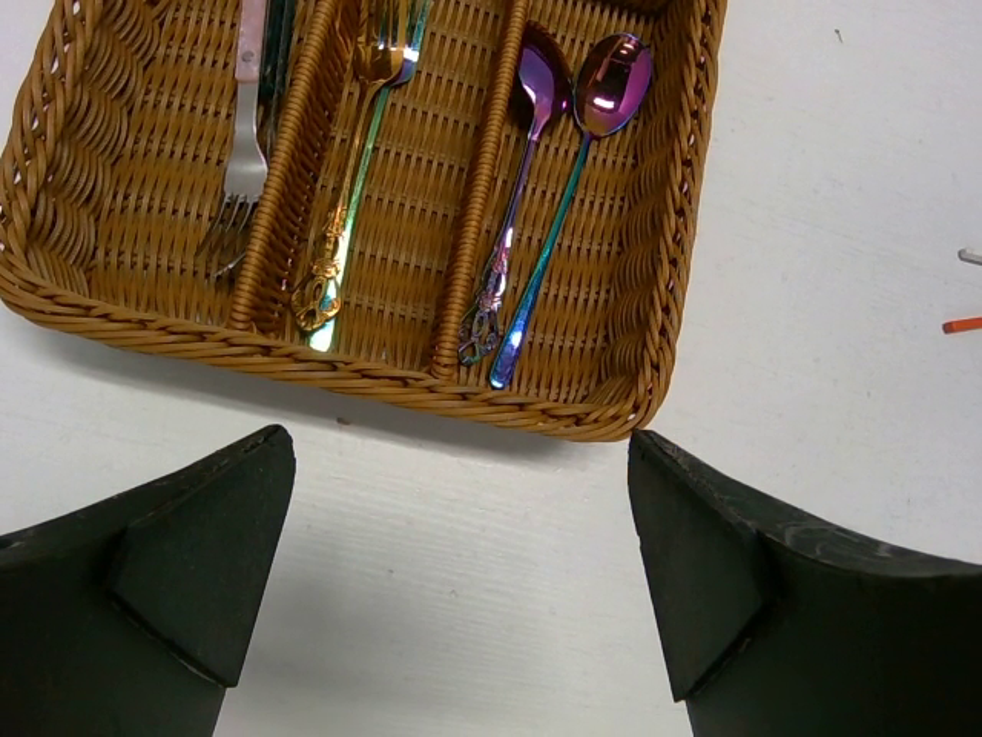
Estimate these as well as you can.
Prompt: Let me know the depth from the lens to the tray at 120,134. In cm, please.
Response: 28.9

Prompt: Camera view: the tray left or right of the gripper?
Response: left

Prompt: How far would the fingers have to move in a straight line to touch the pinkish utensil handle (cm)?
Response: 26.3

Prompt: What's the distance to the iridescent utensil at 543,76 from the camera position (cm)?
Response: 32.6

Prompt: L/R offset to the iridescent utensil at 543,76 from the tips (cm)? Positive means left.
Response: -3.9

